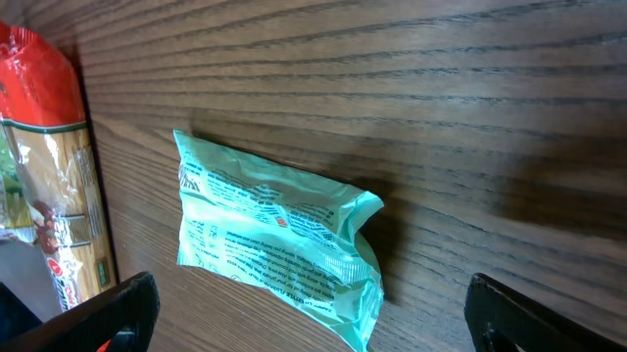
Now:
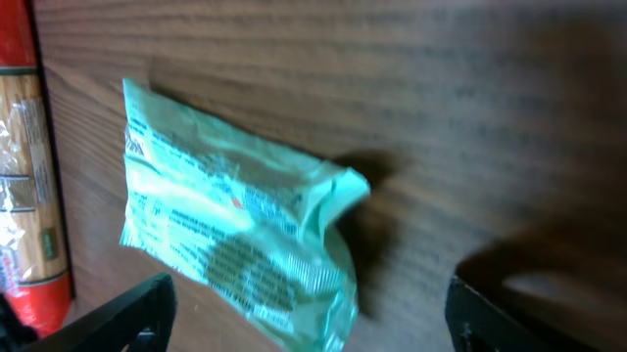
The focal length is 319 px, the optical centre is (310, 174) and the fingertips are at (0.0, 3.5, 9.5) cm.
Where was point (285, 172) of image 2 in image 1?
[316, 194]
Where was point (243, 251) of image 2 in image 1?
[289, 258]
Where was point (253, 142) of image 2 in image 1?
[286, 172]
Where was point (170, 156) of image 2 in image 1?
[225, 191]
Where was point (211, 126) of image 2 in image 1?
[250, 162]
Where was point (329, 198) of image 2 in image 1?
[355, 212]
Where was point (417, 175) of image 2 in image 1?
[416, 187]
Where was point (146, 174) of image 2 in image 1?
[202, 205]
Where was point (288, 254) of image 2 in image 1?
[326, 257]
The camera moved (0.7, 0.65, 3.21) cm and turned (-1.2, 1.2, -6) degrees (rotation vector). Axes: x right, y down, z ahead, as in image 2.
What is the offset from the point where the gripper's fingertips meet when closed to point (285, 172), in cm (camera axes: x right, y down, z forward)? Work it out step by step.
Same point in image 1: (316, 194)
Lens distortion: small
Without the rotation = (316, 194) rotated by (1.2, -1.2, 6) degrees = (308, 187)
Shift in x = 308 − 285 = 23 px
Pixels from centre = 308 − 310 = -2 px
Depth = (focal length × move right − pixels from centre × move ahead) / shift = (319 × 0.7 − (-2) × 3.21) / 23 = (223.3 − (-6.42)) / 23 = 229.72 / 23 = 10.0 cm
Right of the camera = (x − centre x) × depth / focal length = (285 − 310) × 10.0 / 319 = -0.8 cm
Down from the camera = (y − centre y) × depth / focal length = (172 − 174) × 10.0 / 319 = -0.1 cm
From the fingertips = (right, down, depth) − fingertips = (-0.8, -0.1, 10.0) − (0.0, 3.5, 9.5) = (-0.8, -3.6, 0.5) cm
Would closing now pinch that exact spot? no
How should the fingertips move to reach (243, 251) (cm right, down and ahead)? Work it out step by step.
Same point in image 1: (289, 258)
Lens distortion: small
Without the rotation = (289, 258) rotated by (1.2, -1.2, 6) degrees = (274, 248)
Shift in x = 274 − 243 = 31 px
Pixels from centre = 274 − 310 = -36 px
Depth = (focal length × move right − pixels from centre × move ahead) / shift = (319 × 0.7 − (-36) × 3.21) / 31 = (223.3 − (-115.56)) / 31 = 338.86 / 31 = 10.9 cm
Right of the camera = (x − centre x) × depth / focal length = (243 − 310) × 10.9 / 319 = -2.3 cm
Down from the camera = (y − centre y) × depth / focal length = (251 − 174) × 10.9 / 319 = 2.6 cm
From the fingertips = (right, down, depth) − fingertips = (-2.3, 2.6, 10.9) − (0.0, 3.5, 9.5) = (-2.3, -0.9, 1.4) cm
Would closing now pinch that exact spot? no
